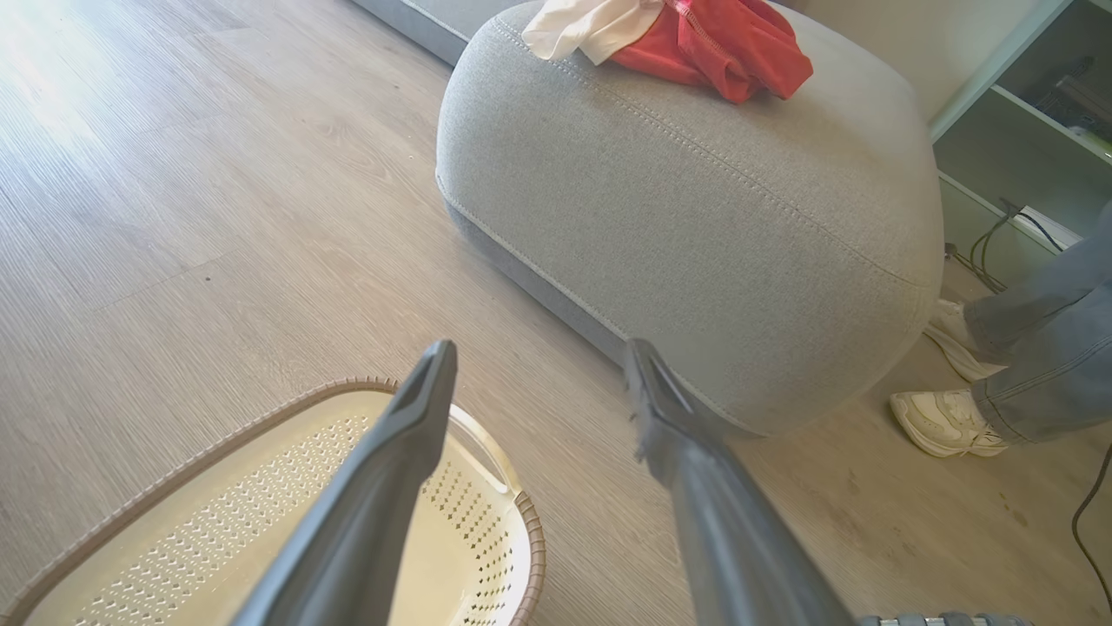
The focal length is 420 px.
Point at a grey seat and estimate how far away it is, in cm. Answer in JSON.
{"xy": [695, 218], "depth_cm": 40.0}
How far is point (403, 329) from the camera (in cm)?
56.7
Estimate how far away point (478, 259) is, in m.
0.69
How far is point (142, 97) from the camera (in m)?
0.69
